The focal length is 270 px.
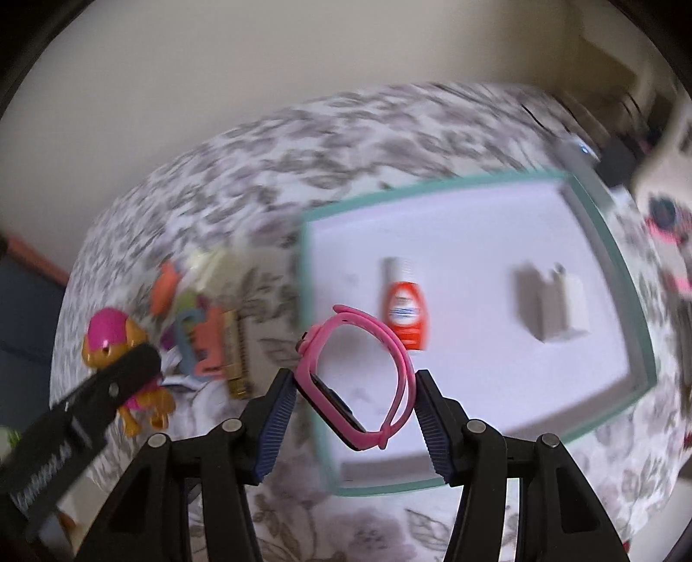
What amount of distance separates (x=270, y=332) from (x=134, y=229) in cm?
42.5

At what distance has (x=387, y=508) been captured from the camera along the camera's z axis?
0.523 feet

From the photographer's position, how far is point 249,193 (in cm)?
30.6

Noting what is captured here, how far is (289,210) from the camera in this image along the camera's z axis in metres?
0.279

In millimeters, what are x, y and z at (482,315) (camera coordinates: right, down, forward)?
(104, 8, 193)

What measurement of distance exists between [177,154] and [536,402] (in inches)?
29.37

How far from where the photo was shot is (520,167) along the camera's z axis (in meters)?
0.235

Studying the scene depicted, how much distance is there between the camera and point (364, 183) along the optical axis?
0.874ft

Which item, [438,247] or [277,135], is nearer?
[438,247]

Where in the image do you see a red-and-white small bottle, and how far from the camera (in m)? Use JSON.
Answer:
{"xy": [404, 311], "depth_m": 0.188}

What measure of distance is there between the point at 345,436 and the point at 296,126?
0.425 m

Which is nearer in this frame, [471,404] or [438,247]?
[471,404]

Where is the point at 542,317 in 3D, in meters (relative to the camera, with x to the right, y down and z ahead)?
(0.158, 0.011, 0.178)

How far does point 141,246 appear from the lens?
0.350 meters

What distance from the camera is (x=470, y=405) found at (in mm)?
173

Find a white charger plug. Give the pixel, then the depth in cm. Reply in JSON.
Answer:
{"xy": [552, 302], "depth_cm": 16.4}

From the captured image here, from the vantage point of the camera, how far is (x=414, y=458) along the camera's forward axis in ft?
0.556

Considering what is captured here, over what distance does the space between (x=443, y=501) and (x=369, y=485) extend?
60 mm

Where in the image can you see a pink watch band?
(358, 376)

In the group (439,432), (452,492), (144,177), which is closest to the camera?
(439,432)
